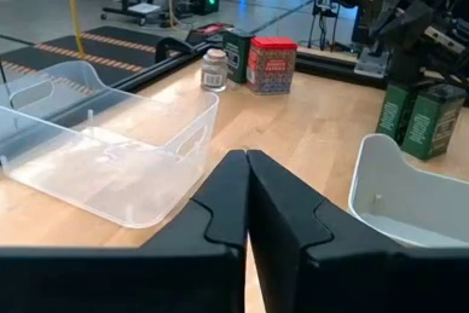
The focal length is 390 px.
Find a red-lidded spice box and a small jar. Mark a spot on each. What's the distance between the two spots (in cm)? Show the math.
Red-lidded spice box: pixel (273, 48), depth ≈ 58.8 cm
Small jar: pixel (215, 59), depth ≈ 59.6 cm
Difference in the image plane ≈ 8.8 cm
Depth difference = 59.6 − 58.8 = 0.8 cm
Total distance = √(difference in the image plane² + depth difference²) = √(8.8² + 0.8²) = 8.8 cm
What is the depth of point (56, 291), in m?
0.036
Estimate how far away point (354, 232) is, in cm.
6.2
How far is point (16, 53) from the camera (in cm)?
323.8
